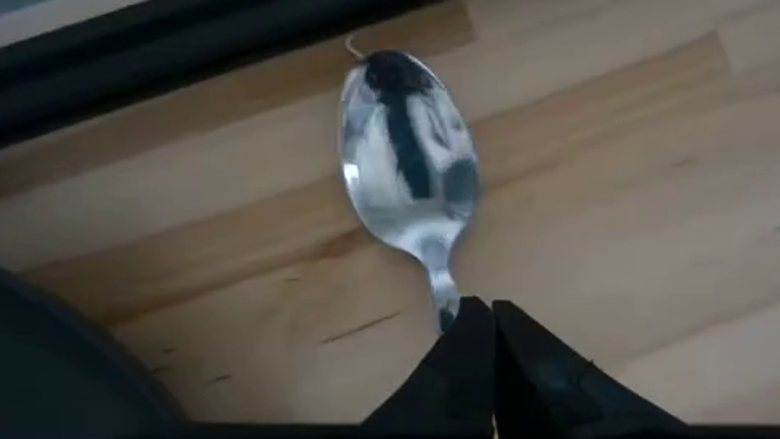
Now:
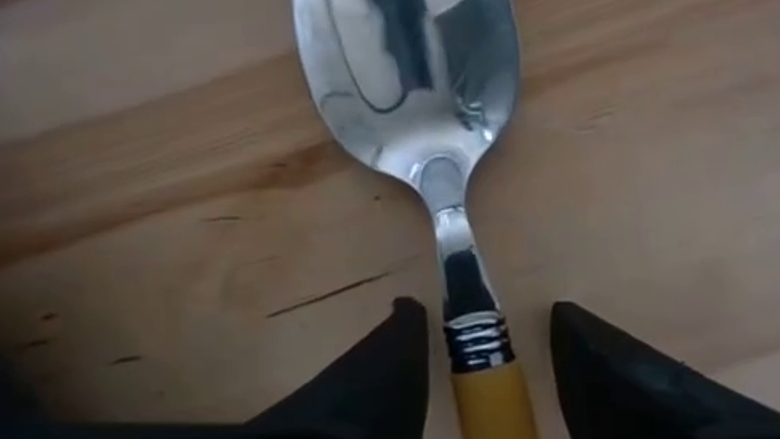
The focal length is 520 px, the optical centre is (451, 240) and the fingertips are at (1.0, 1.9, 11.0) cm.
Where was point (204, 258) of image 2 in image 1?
[275, 306]
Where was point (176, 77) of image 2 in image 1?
[261, 193]
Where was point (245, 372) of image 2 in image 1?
[306, 382]
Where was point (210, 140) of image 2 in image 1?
[282, 230]
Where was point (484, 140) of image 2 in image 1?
[460, 224]
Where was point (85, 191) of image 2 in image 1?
[199, 265]
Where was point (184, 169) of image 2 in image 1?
[264, 249]
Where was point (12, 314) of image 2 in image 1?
[144, 350]
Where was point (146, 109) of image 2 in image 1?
[241, 213]
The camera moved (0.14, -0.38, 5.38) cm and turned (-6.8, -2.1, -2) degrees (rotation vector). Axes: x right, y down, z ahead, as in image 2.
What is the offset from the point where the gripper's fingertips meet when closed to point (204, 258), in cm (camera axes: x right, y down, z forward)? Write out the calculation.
Match in image 1: (275, 306)
Lens distortion: small
Without the rotation = (275, 306) rotated by (6.8, 2.1, 2) degrees = (296, 238)
Disparity in x = 296 - 204 = 92 px
Pixels from centre = 296 - 451 = -155 px
Depth = (focal length * move right - pixels from centre * move ahead) / disparity = (520 * 0.14 - (-155) * 5.38) / 92 = (72.8 - (-833.9)) / 92 = 906.7 / 92 = 9.9 cm
Right of the camera = (x - centre x) * depth / focal length = (204 - 451) * 9.9 / 520 = -4.7 cm
Down from the camera = (y - centre y) * depth / focal length = (258 - 240) * 9.9 / 520 = 0.3 cm
Offset = (right, down, depth) - fingertips = (-4.7, 0.3, 9.9) - (1.0, 1.9, 11.0) = (-5.7, -1.6, -1.1) cm
Between the fingers? no
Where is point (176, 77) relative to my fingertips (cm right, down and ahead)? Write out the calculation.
Match in image 1: (261, 193)
Lens distortion: small
Without the rotation = (261, 193) rotated by (6.8, 2.1, 2) degrees = (282, 124)
Disparity in x = 282 - 176 = 106 px
Pixels from centre = 282 - 451 = -169 px
Depth = (focal length * move right - pixels from centre * move ahead) / disparity = (520 * 0.14 - (-169) * 5.38) / 106 = (72.8 - (-909.22)) / 106 = 982.02 / 106 = 9.3 cm
Right of the camera = (x - centre x) * depth / focal length = (176 - 451) * 9.3 / 520 = -4.9 cm
Down from the camera = (y - centre y) * depth / focal length = (77 - 240) * 9.3 / 520 = -2.9 cm
Offset = (right, down, depth) - fingertips = (-4.9, -2.9, 9.3) - (1.0, 1.9, 11.0) = (-5.9, -4.8, -1.7) cm
Between the fingers? no
